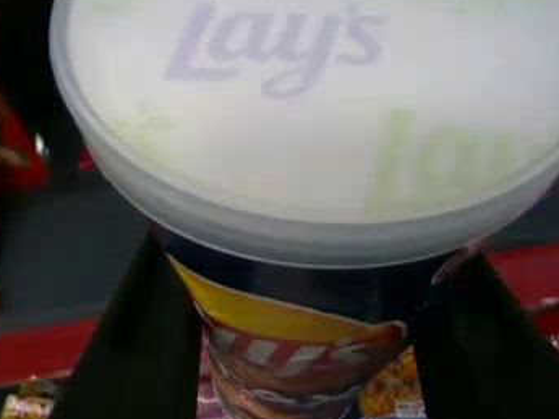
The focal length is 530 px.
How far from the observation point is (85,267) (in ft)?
1.315

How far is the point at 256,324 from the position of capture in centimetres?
7.6

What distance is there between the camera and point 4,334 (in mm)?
369

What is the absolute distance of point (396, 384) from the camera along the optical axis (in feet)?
2.227

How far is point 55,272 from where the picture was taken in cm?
40.3

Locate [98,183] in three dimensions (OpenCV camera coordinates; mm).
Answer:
(-167, -23, 481)

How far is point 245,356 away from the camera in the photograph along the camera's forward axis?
89 millimetres

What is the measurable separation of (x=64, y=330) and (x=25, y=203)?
17.6 cm

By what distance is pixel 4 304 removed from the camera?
390mm

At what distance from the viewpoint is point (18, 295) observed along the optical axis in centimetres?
39.4

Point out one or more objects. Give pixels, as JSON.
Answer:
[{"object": "dark blue chip can", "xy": [328, 91]}]

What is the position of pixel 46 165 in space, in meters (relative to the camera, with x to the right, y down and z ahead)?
(-0.232, -0.043, 0.515)
